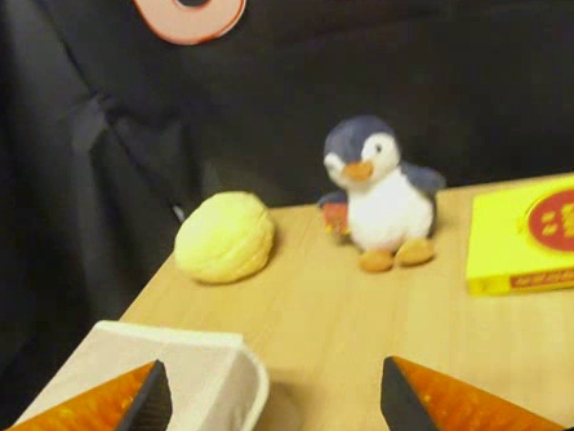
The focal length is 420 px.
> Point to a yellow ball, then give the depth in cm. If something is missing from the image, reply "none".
(223, 235), 63.1 centimetres
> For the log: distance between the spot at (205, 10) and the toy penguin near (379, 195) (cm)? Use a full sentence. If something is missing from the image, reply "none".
The actual distance between the spot at (205, 10) and the toy penguin near (379, 195) is close to 52.2 centimetres.
